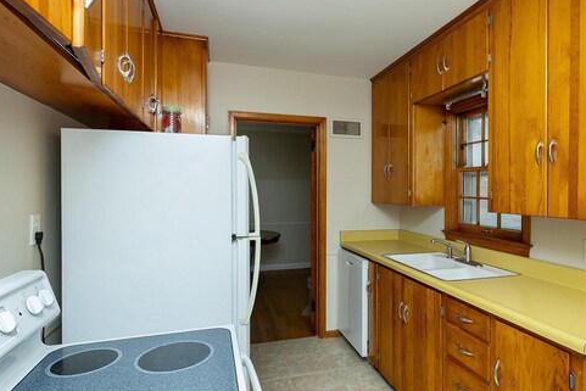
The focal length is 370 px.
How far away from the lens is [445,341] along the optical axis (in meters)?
1.78

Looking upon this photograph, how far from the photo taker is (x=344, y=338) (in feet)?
10.8

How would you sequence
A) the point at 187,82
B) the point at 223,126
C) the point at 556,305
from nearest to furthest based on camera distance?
the point at 556,305, the point at 187,82, the point at 223,126

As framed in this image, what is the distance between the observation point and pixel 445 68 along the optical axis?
2.32 m

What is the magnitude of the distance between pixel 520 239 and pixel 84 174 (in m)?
2.26

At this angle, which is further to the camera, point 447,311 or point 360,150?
point 360,150

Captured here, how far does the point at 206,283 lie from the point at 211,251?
155mm

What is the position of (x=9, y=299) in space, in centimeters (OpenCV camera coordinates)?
(-75, 28, 105)

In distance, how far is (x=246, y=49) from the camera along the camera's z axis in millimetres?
2836

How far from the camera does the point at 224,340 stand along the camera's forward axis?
4.16 ft

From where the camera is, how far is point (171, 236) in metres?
1.80

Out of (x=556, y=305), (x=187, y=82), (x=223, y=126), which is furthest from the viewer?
(x=223, y=126)

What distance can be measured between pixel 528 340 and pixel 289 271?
205 inches

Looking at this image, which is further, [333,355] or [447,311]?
[333,355]

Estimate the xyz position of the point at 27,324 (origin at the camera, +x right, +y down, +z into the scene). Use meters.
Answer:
(-0.73, 0.36, 1.08)

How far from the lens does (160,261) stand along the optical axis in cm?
178

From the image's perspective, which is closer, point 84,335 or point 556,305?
point 556,305

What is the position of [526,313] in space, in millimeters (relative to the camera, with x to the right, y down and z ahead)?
(874, 441, 1299)

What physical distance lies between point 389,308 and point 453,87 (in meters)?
1.48

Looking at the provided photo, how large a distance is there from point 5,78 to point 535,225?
2.38m

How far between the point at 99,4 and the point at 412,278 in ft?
6.17

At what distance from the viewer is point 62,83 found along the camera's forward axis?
4.29 feet

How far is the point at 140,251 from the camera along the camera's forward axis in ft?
5.80
